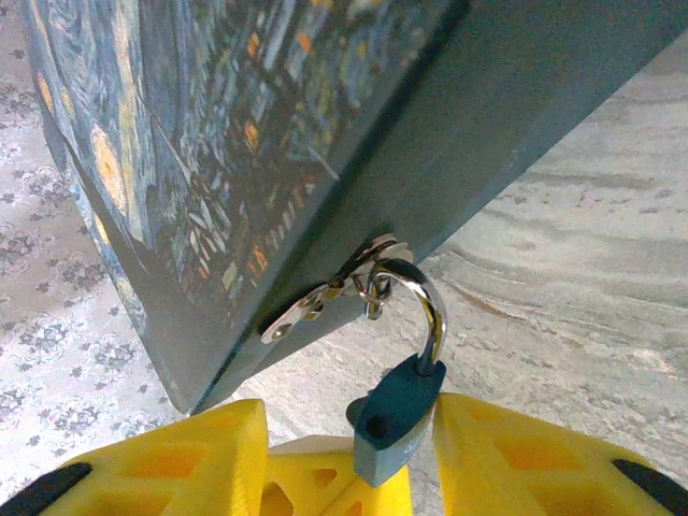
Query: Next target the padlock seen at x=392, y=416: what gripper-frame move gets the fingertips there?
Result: 0.8 cm to the right; 0.7 cm up; 0.7 cm back
